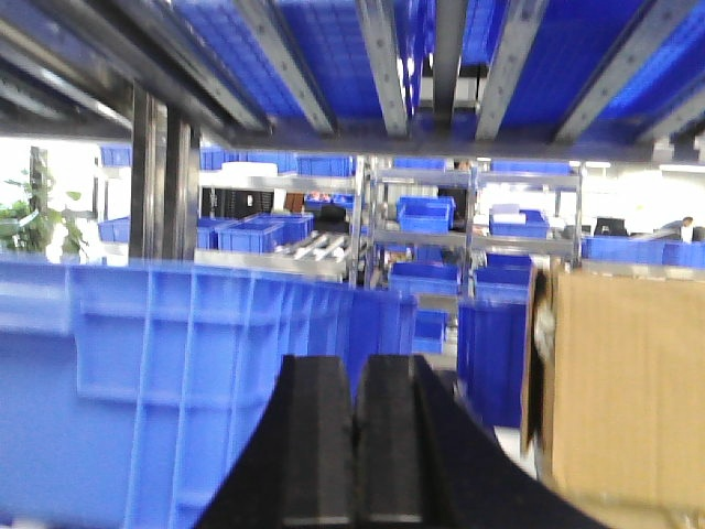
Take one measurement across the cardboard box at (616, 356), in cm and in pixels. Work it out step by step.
True size ≈ 15.2 cm
Edges: (612, 497), (619, 277)
Size in the image = √((619 - 612)² + (497 - 277)²) = 220 px
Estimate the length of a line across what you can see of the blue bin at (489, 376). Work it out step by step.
True size ≈ 16.4 cm
Edges: (487, 426), (493, 302)
Size in the image = √((493 - 487)² + (426 - 302)²) = 124 px
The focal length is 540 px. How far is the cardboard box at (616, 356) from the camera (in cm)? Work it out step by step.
Depth = focal length · true size / size in the image = 540 · 15.2 / 220 = 37.3 cm
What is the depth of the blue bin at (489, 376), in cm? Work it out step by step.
Depth = focal length · true size / size in the image = 540 · 16.4 / 124 = 71.4 cm
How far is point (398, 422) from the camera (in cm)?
9.6
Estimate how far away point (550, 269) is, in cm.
42.6
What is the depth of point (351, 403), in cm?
10.2
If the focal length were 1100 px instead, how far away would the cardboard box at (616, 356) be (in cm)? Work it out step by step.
Depth = focal length · true size / size in the image = 1100 · 15.2 / 220 = 76.0 cm
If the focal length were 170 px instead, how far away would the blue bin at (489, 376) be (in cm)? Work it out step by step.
Depth = focal length · true size / size in the image = 170 · 16.4 / 124 = 22.5 cm
